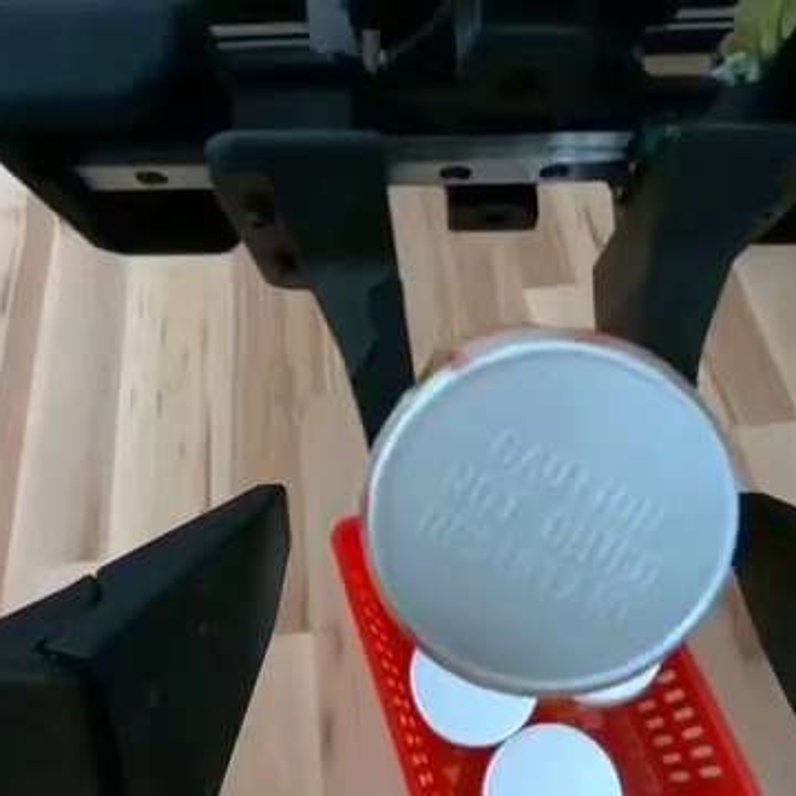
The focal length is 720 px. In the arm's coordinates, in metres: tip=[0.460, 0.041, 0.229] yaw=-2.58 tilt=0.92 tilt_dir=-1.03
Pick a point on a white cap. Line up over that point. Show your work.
White cap: at (551, 761)
Spot straight below the gripper: (521, 529)
Offset right in the picture ≈ 0.025 m
Offset up in the picture ≈ -0.015 m
Picture right, in the arm's axes = (cos(yaw), sin(yaw)) = (cos(-2.58), sin(-2.58)) = (-0.846, -0.533)
Picture up, in the arm's axes = (-sin(yaw), cos(yaw)) = (0.533, -0.846)
Move = offset right × picture right + offset up × picture up = 0.025 × (-0.846, -0.533) + (-0.015) × (0.533, -0.846) = (-0.029, -0.001) m
Goal = tip + move = (0.460, 0.041) + (-0.029, -0.001) = (0.431, 0.040) m
Distance to move = √((-0.029)² + (-0.001)²) = 0.029 m
Lined up before the move (within 0.02 m)? 0.029 ≥ 0.02, so no
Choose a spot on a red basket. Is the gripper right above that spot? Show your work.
Red basket: at (664, 737)
Spot straight below the gripper: (521, 529)
Offset right in the picture ≈ 0.077 m
Offset up in the picture ≈ -0.001 m
Picture right, in the arm's axes = (cos(yaw), sin(yaw)) = (cos(-2.58), sin(-2.58)) = (-0.846, -0.533)
Picture up, in the arm's axes = (-sin(yaw), cos(yaw)) = (0.533, -0.846)
Move = offset right × picture right + offset up × picture up = 0.077 × (-0.846, -0.533) + (-0.001) × (0.533, -0.846) = (-0.066, -0.040) m
Goal = tip + move = (0.460, 0.041) + (-0.066, -0.040) = (0.394, 0.001) m
Distance to move = √((-0.066)² + (-0.040)²) = 0.077 m
Lined up (within 0.02 m)? 0.077 ≥ 0.02, so no
